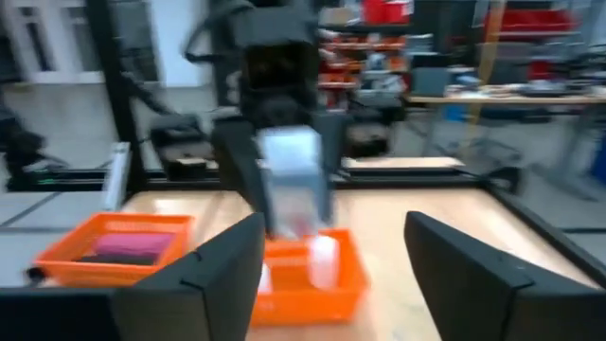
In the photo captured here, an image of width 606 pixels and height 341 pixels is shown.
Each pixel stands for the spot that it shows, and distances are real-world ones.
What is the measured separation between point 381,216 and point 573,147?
9.114 ft

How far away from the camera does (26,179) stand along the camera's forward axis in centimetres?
62.2

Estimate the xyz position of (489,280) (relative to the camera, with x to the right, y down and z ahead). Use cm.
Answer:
(3.9, 2.3, 6.4)

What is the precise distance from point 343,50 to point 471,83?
3.632 ft

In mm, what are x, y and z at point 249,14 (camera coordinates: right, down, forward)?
(-35, -104, 200)

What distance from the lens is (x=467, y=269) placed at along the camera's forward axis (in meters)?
0.071

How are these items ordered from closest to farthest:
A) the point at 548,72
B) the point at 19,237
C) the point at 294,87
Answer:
the point at 294,87 < the point at 19,237 < the point at 548,72

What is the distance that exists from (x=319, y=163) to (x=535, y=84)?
2.986m

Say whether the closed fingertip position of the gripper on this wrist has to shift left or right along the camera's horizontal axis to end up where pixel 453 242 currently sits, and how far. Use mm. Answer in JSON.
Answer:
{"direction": "right", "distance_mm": 28}

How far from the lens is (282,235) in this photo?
176 mm

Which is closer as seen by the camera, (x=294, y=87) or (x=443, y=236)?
(x=443, y=236)

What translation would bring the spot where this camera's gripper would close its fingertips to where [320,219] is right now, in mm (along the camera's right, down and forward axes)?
(-1, 7, 67)

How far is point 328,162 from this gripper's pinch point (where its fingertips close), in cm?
9.5

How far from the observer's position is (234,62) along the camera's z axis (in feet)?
0.720

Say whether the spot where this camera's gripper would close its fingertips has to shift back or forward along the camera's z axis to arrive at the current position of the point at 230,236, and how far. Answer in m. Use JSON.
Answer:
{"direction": "back", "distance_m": 0.026}

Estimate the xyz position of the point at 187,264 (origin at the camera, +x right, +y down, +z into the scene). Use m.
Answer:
(-0.026, 0.020, 0.067)

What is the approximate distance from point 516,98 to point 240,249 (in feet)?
8.314

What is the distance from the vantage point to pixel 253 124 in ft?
0.741

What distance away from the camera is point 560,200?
7.498ft

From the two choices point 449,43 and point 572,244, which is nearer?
point 572,244

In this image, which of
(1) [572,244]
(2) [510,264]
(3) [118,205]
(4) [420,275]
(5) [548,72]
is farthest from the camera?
(5) [548,72]

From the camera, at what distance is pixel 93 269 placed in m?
0.349

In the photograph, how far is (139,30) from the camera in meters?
4.579

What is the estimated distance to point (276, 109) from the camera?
0.733ft

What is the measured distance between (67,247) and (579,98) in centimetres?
277.1

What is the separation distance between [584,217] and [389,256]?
7.989 ft
